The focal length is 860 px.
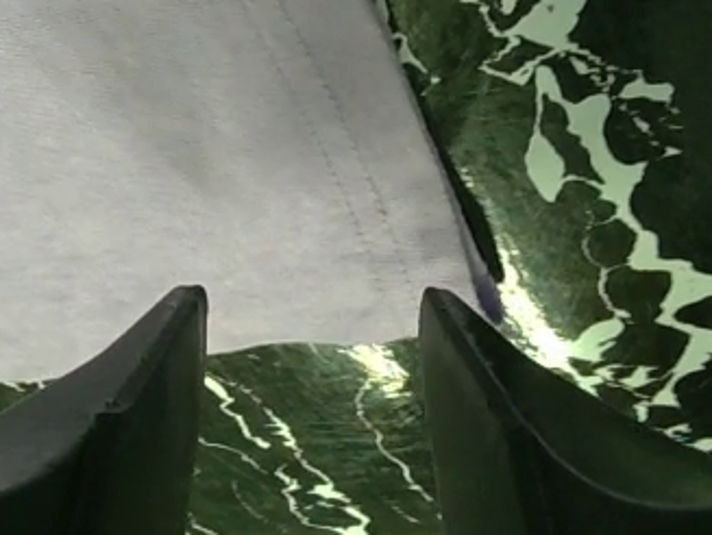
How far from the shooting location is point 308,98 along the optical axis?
144 mm

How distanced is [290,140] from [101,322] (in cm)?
8.5

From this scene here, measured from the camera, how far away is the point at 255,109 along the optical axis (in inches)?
5.85

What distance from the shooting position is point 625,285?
0.573ft

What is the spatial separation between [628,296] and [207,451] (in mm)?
138

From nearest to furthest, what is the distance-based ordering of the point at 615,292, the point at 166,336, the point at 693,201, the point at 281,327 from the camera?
the point at 166,336 < the point at 693,201 < the point at 615,292 < the point at 281,327

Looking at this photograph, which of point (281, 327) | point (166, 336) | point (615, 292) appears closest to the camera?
point (166, 336)

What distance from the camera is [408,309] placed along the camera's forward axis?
0.622ft

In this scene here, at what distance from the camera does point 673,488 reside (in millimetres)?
69

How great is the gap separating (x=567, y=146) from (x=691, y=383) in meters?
0.078

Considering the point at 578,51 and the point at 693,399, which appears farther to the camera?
the point at 693,399

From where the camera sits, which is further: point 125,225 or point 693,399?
point 693,399

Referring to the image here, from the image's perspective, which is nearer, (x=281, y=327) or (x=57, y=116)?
(x=57, y=116)

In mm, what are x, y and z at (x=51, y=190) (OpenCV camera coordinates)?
(-62, -16, 170)

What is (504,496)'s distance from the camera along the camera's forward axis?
8.8 centimetres

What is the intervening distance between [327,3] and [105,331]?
0.385 ft

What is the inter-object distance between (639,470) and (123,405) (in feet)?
0.173

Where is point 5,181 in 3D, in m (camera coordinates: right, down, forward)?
(-0.072, -0.018, 0.170)

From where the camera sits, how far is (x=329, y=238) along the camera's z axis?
0.569ft

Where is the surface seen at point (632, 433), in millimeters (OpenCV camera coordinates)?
(28, 17, 88)

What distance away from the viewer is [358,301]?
19.0cm

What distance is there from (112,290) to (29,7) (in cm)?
7.9

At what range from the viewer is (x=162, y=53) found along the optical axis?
0.464 ft
